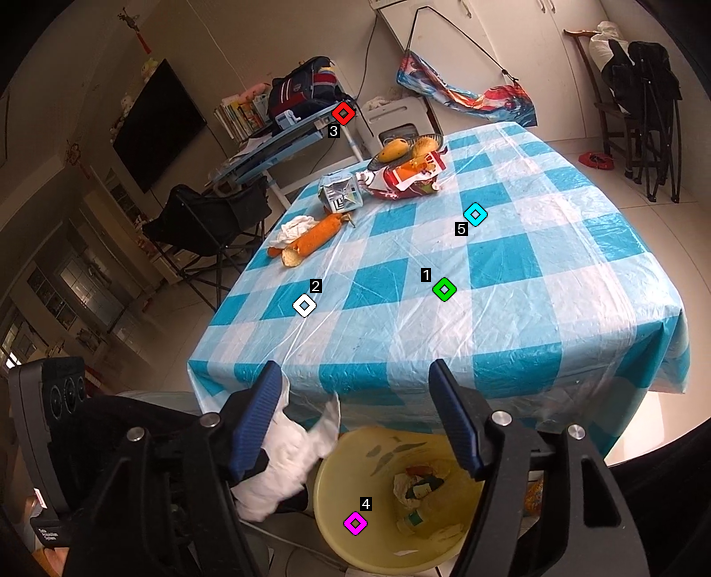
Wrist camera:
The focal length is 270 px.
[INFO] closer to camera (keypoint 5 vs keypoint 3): keypoint 5
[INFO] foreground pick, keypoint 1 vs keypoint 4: keypoint 1
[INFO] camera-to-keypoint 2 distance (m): 0.265
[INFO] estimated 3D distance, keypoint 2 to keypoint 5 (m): 0.192
